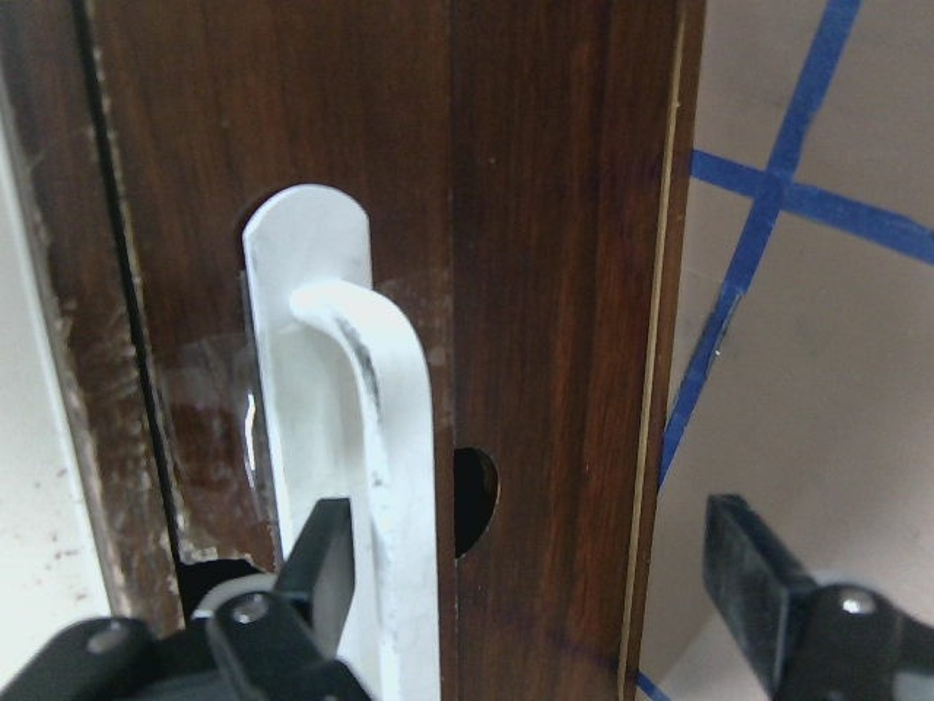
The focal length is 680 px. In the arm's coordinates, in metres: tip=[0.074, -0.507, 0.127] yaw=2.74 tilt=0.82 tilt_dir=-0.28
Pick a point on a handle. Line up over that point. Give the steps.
Handle: at (365, 440)
Where the gripper would land: (780, 380)
Error right in the image ≈ -0.008 m
Error up in the image ≈ 0.027 m (measured in the arm's xy plane; from this camera angle, the point appears below the landing spot)
Image right, in the arm's axes = (cos(yaw), sin(yaw)) = (cos(2.74), sin(2.74)) = (-0.920, 0.391)
Image up, in the arm's axes = (-sin(yaw), cos(yaw)) = (-0.391, -0.920)
Move = error right × image right + error up × image up = -0.008 × (-0.920, 0.391) + 0.027 × (-0.391, -0.920) = (-0.003, -0.028) m
Target = tip + move = (0.074, -0.507) + (-0.003, -0.028) = (0.071, -0.535) m
Length of the move = √((-0.003)² + (-0.028)²) = 0.028 m
Lined up before moving (within 0.02 m)? 0.028 ≥ 0.02, so no
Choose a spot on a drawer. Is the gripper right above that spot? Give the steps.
Drawer: at (556, 294)
Where the gripper would land: (780, 380)
Error right in the image ≈ -0.043 m
Error up in the image ≈ 0.036 m
Image right, in the arm's axes = (cos(yaw), sin(yaw)) = (cos(2.74), sin(2.74)) = (-0.920, 0.391)
Image up, in the arm's axes = (-sin(yaw), cos(yaw)) = (-0.391, -0.920)
Move = error right × image right + error up × image up = -0.043 × (-0.920, 0.391) + 0.036 × (-0.391, -0.920) = (0.025, -0.050) m
Target = tip + move = (0.074, -0.507) + (0.025, -0.050) = (0.099, -0.557) m
Length of the move = √(0.025² + (-0.050)²) = 0.056 m
Lined up (within 0.02 m)? 0.056 ≥ 0.02, so no
